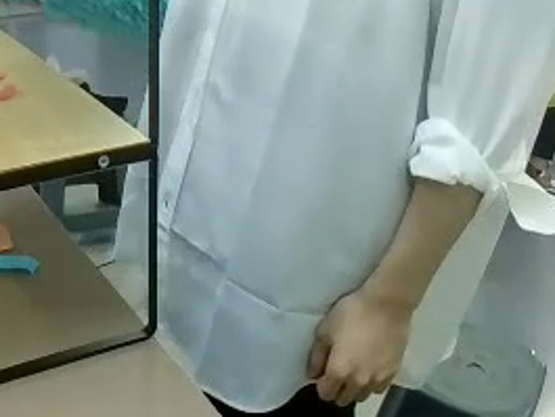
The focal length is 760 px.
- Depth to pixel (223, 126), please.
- About 0.708 m
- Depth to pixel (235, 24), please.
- About 0.683 m
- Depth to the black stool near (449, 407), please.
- About 1.231 m
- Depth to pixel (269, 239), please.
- About 0.698 m
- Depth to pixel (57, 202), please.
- About 2.285 m
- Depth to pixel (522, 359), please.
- About 1.355 m
